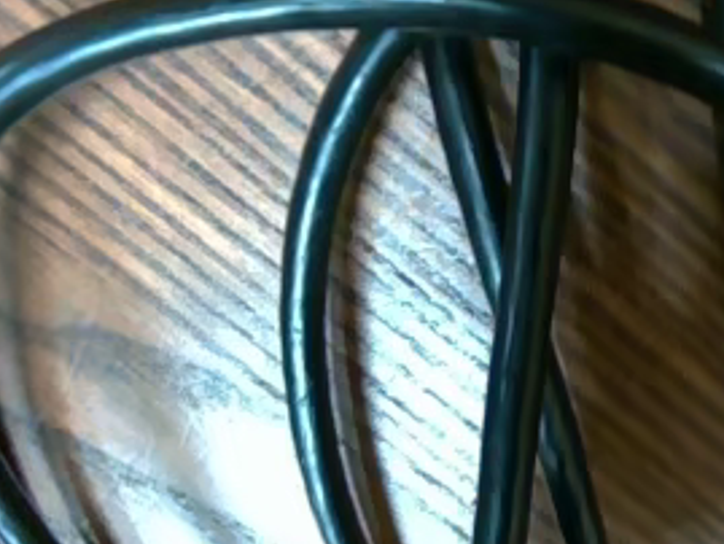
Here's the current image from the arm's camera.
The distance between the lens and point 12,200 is 10.6 cm.
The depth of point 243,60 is 9.0 cm.
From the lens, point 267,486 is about 11.0 cm away.
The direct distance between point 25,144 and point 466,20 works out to 5.4 cm.
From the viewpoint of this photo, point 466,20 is 7.2 cm away.
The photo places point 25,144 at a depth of 10.3 cm.
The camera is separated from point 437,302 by 9.3 cm.
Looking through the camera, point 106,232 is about 10.4 cm away.
